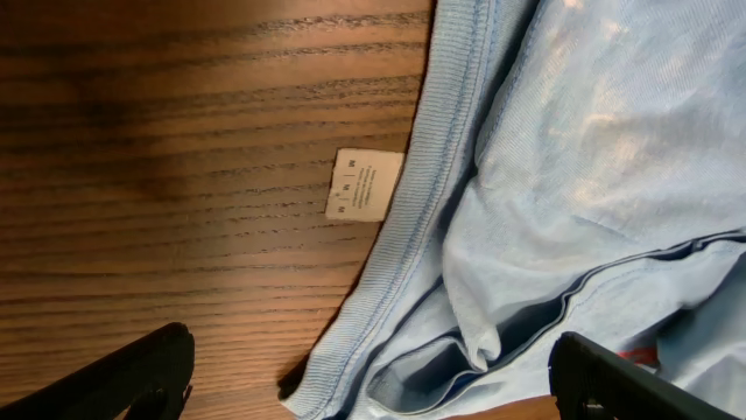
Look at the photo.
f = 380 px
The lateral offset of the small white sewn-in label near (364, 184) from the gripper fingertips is 0.3cm left.
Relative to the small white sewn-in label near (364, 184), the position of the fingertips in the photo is lower.
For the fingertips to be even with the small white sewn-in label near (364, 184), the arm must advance 5.2cm.
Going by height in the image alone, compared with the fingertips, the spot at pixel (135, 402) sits lower.
